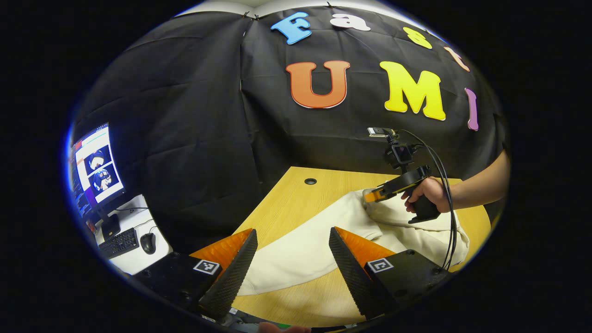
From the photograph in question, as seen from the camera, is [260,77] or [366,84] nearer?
[366,84]

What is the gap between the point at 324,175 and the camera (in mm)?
666

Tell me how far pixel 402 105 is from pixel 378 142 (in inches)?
9.38

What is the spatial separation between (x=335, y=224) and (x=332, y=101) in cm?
57.5

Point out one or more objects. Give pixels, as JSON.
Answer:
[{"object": "monitor", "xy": [95, 169]}]

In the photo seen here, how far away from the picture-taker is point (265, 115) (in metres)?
0.720

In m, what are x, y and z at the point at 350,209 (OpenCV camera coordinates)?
(0.168, 0.137, 0.410)

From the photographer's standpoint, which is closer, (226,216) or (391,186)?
(391,186)

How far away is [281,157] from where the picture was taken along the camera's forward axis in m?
0.833

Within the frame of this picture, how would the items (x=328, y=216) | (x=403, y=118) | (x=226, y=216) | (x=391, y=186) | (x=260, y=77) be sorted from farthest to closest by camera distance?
(x=226, y=216) > (x=260, y=77) > (x=403, y=118) > (x=328, y=216) > (x=391, y=186)

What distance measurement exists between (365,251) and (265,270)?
0.846ft

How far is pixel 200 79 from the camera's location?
0.504 m

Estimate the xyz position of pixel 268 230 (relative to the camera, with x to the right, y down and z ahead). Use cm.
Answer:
(-7.1, 18.6, 36.4)

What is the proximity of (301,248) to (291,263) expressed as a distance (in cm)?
5.1

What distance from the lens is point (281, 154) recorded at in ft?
2.693

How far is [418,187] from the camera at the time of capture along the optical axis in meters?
0.218

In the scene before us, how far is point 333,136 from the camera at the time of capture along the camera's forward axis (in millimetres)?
665

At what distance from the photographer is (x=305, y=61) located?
1.794 ft
